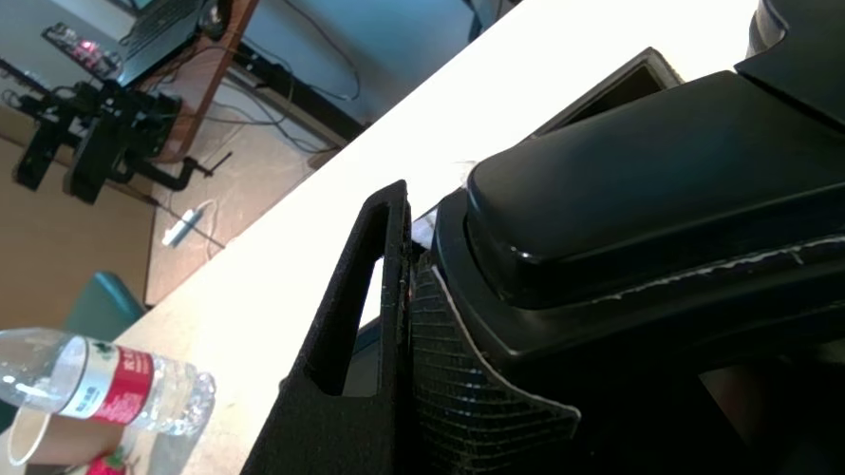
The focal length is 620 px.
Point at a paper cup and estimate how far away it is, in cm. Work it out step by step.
Location: (50, 440)
Edges: (9, 434), (106, 453)
Span in pixels = √((106 - 9)² + (453 - 434)²) = 99 px
Real span ≈ 9.7 cm
Depth = focal length · real span / span in pixels = 620 · 9.7 / 99 = 60.7 cm
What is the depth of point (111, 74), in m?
0.996
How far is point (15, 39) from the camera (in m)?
3.576
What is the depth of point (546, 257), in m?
0.067
